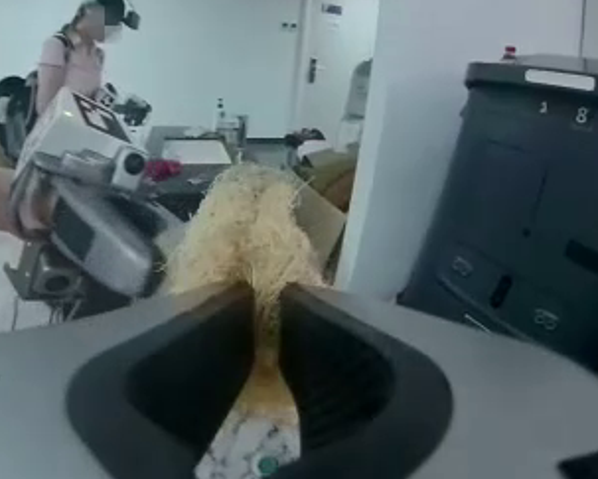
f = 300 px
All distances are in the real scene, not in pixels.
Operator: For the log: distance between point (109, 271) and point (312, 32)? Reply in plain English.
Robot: In the real scene, point (109, 271) and point (312, 32) are separated by 3.68 meters, point to point.
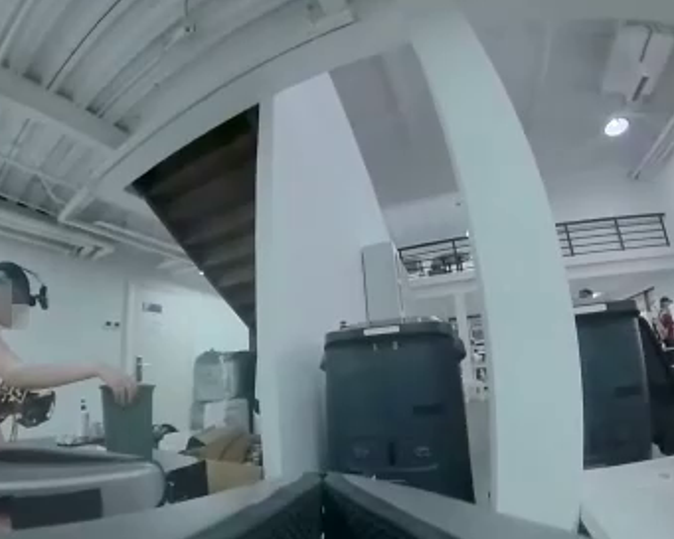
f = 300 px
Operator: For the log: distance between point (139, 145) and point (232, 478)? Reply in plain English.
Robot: In the real scene, point (139, 145) and point (232, 478) are separated by 2.00 meters, point to point.
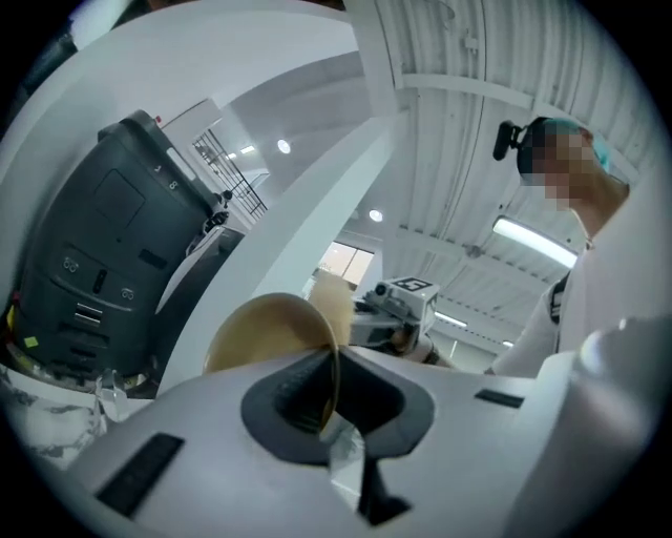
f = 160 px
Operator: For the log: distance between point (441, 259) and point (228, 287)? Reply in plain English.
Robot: In the real scene, point (441, 259) and point (228, 287) are separated by 2.73 meters, point to point.
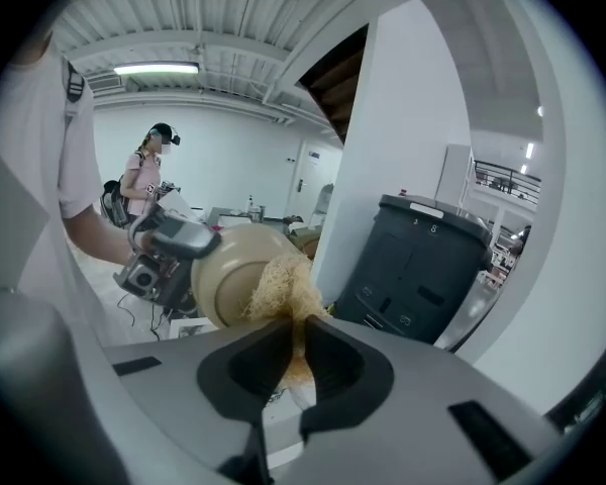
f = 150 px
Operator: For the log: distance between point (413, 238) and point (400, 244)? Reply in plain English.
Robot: In the real scene, point (413, 238) and point (400, 244) are separated by 0.06 meters, point to point.
